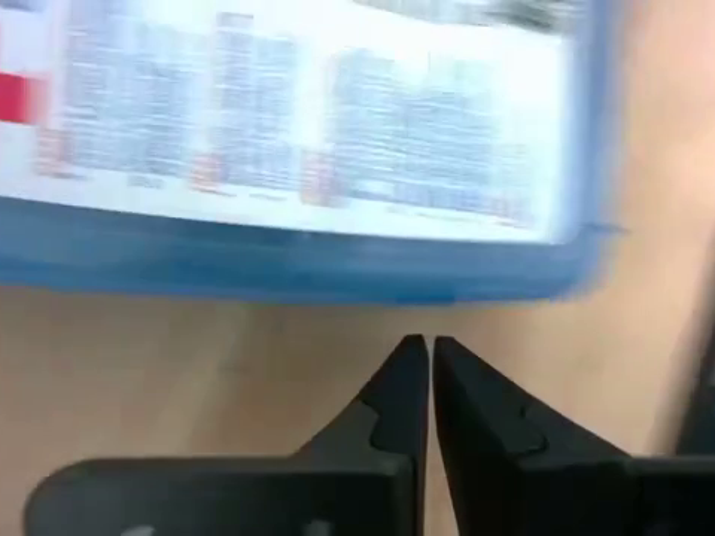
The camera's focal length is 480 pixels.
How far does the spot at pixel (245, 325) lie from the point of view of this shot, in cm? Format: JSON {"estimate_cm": 14.4}
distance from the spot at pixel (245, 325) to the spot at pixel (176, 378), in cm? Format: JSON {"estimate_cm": 2.4}
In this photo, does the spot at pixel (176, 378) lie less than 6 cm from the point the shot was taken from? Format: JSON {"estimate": false}
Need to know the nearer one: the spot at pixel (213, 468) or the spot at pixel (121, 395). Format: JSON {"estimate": "spot at pixel (213, 468)"}
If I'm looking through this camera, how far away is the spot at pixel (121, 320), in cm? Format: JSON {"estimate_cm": 13.4}
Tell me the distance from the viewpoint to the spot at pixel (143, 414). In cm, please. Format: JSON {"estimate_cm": 13.4}
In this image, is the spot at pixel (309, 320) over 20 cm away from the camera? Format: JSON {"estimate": false}
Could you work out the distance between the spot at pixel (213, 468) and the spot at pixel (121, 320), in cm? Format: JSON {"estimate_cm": 11.2}
